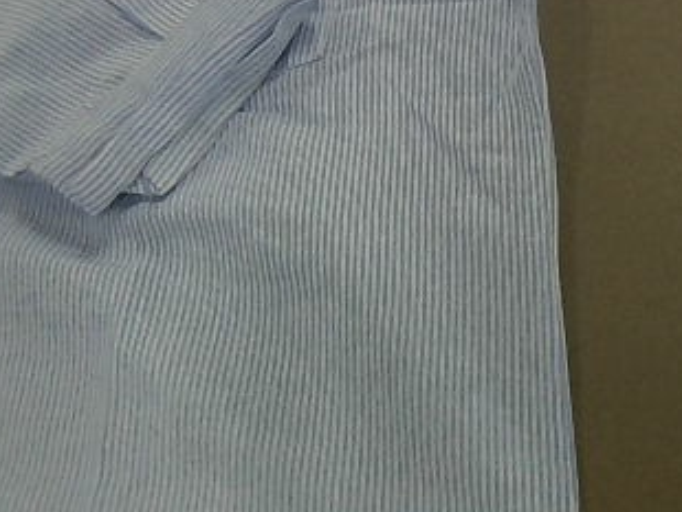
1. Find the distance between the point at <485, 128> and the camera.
About 34.8 cm from the camera.
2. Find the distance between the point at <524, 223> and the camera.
About 32.8 cm from the camera.
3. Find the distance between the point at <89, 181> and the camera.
About 36.3 cm from the camera.
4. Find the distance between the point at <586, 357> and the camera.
About 30.4 cm from the camera.
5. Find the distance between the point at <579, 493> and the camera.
About 28.6 cm from the camera.
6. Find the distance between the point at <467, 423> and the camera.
About 30.1 cm from the camera.
